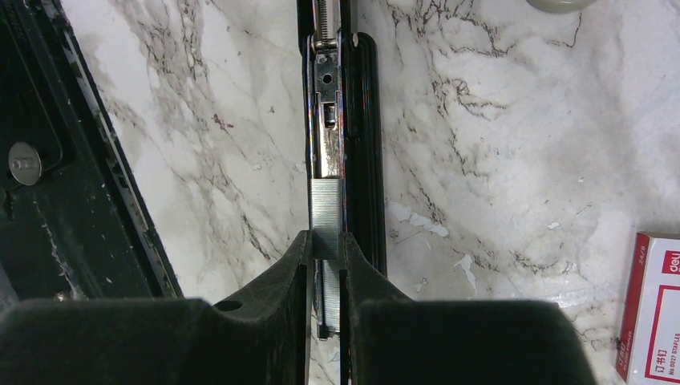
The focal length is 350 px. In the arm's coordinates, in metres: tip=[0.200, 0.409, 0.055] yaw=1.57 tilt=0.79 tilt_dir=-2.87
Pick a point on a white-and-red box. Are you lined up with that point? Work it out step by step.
White-and-red box: at (648, 360)
Spot straight below the gripper: (352, 221)
Offset right in the picture ≈ 0.135 m
Offset up in the picture ≈ -0.054 m
Picture right, in the arm's axes = (cos(yaw), sin(yaw)) = (cos(1.57), sin(1.57)) = (0.001, 1.000)
Picture up, in the arm's axes = (-sin(yaw), cos(yaw)) = (-1.000, 0.001)
Move = offset right × picture right + offset up × picture up = 0.135 × (0.001, 1.000) + (-0.054) × (-1.000, 0.001) = (0.054, 0.135) m
Target = tip + move = (0.200, 0.409) + (0.054, 0.135) = (0.254, 0.544) m
Length of the move = √(0.054² + 0.135²) = 0.145 m
Lined up (within 0.02 m)? 0.145 ≥ 0.02, so no
